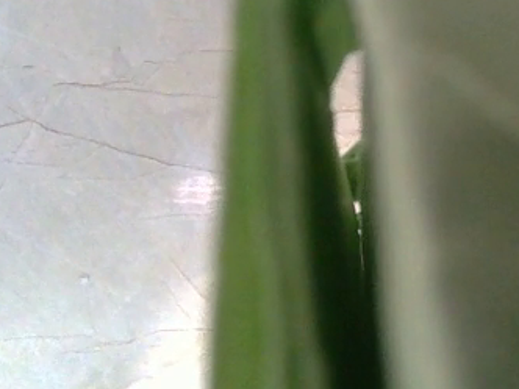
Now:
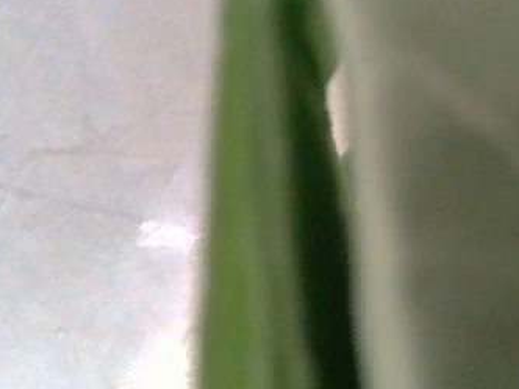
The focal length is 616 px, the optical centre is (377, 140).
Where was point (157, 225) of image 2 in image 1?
[186, 171]
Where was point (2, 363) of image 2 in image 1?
[24, 304]
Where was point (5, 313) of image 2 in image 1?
[28, 253]
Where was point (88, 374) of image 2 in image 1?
[111, 322]
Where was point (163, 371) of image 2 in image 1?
[188, 324]
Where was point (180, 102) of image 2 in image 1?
[218, 38]
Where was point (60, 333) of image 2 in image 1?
[83, 278]
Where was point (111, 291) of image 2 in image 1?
[138, 238]
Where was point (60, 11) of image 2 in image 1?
out of view
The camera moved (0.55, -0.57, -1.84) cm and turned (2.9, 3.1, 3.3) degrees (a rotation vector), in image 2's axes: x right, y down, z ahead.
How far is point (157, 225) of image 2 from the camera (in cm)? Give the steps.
Match in image 1: (186, 171)
Lens distortion: small
Corrected for the turn = (186, 171) rotated by (-2.9, -3.1, -3.3) degrees = (151, 215)
Shift in y = 215 - 225 = -10 px
Pixels from centre = 215 - 140 = 75 px
Depth = (focal length · move down - pixels from centre · move ahead) / shift = (616 · (-0.57) - 75 · (-1.84)) / (-10) = (-351.12 - (-138)) / (-10) = -213.12 / (-10) = 21.3 cm
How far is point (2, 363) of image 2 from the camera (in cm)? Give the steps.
Match in image 1: (24, 304)
Lens distortion: too large to triangulate
Depth ≈ 22.7 cm
